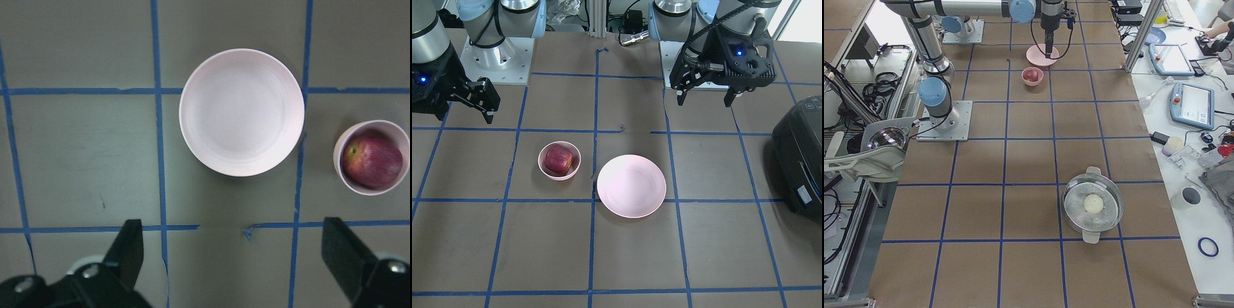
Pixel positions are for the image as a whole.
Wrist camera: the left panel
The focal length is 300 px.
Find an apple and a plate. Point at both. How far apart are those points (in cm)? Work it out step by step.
Apple: at (373, 160), depth ≈ 45.6 cm
Plate: at (242, 110), depth ≈ 49.5 cm
Difference in the image plane ≈ 21.3 cm
Depth difference = 49.5 - 45.6 = 3.9 cm
Total distance = sqrt(difference in the image plane^2 + depth difference^2) = sqrt(21.3^2 + 3.9^2) = 21.7 cm
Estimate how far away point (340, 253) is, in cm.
12.4
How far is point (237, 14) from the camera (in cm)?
46.7
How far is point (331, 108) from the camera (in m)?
0.508
